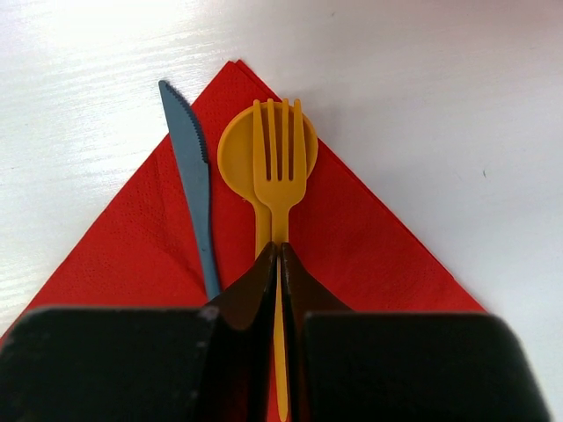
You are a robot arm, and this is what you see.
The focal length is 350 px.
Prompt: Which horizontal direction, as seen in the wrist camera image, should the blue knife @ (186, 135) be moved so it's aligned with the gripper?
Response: right

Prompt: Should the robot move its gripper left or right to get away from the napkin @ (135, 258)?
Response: right

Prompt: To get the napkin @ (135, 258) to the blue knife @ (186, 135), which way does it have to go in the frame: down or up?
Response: up

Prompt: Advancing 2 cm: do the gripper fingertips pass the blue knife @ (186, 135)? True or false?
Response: false

